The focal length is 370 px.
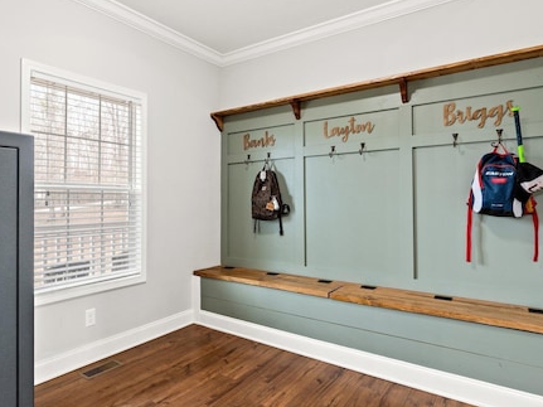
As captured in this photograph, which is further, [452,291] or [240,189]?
[240,189]

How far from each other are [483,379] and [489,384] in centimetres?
4

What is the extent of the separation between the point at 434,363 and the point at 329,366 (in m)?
0.73

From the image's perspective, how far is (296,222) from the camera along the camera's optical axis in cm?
359

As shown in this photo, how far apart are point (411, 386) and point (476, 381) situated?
0.40 meters

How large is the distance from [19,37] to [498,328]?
360 cm

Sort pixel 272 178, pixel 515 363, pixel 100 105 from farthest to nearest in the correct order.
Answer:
pixel 272 178 → pixel 100 105 → pixel 515 363

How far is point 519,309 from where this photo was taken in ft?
8.71

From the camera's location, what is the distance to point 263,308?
11.0ft

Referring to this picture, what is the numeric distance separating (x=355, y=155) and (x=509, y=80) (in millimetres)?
1136

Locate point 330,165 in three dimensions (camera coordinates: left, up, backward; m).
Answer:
(-0.51, 0.34, -3.42)

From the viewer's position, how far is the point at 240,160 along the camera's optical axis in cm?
393

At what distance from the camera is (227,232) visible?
4.02 meters

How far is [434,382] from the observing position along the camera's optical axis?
2.64 metres

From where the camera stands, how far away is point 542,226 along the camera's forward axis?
2.66 m

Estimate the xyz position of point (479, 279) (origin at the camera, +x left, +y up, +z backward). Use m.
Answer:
(-1.45, -0.54, -2.84)

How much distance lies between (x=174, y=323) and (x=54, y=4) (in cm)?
285

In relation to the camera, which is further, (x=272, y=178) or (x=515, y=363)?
(x=272, y=178)

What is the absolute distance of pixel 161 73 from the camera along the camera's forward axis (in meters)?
3.38

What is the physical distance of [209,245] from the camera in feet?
12.9

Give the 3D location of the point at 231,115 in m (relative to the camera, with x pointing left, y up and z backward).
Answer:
(0.45, 0.95, -3.98)

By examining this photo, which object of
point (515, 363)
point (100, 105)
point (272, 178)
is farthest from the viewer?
point (272, 178)

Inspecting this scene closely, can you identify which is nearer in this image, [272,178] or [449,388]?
[449,388]
